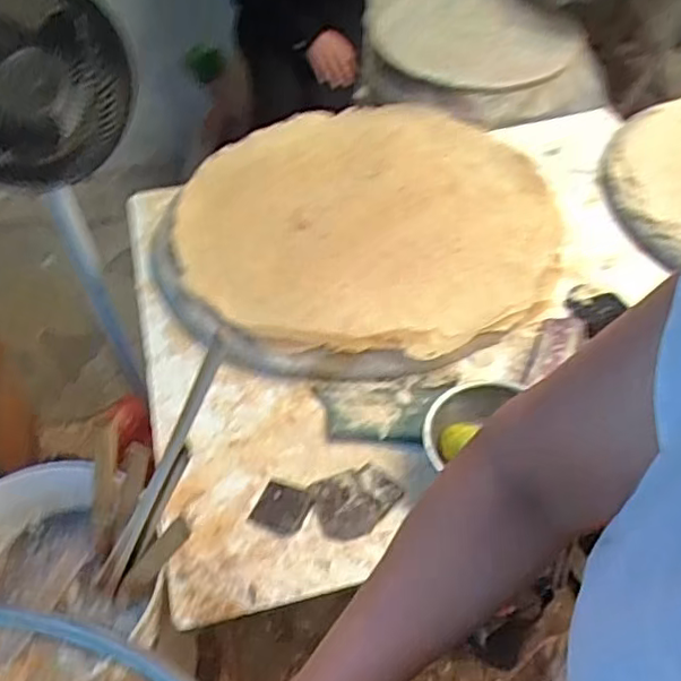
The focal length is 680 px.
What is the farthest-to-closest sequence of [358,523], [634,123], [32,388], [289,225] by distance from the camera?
1. [32,388]
2. [634,123]
3. [289,225]
4. [358,523]

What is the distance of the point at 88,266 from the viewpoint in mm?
1228

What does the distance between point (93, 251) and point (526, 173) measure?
2.534 feet

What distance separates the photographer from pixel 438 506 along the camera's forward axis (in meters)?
0.406

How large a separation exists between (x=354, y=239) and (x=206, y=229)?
0.772 ft

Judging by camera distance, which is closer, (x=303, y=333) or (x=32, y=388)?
(x=303, y=333)

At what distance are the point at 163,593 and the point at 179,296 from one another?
17.58 inches

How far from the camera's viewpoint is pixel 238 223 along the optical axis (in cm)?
109.6

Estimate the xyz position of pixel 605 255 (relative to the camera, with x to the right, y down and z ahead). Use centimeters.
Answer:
(41.3, -13.3, 105.3)

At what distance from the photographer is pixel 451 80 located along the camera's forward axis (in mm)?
1895

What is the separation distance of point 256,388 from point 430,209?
43.8 cm

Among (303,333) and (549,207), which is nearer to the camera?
(303,333)

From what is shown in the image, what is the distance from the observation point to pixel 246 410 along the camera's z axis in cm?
90.7

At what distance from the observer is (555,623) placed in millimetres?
646

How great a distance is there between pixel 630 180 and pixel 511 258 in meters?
0.274

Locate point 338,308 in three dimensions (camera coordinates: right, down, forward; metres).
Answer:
(-0.002, -0.046, 0.966)

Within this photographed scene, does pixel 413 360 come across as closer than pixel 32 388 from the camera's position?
Yes

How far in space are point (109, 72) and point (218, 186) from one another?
26.2 centimetres

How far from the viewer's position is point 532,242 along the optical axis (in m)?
1.045

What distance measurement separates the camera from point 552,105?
194.3 centimetres

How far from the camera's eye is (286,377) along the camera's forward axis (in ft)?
3.044

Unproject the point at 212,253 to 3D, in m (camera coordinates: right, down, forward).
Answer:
(-0.197, -0.133, 1.039)

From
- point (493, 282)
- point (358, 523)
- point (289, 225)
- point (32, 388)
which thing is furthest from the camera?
point (32, 388)
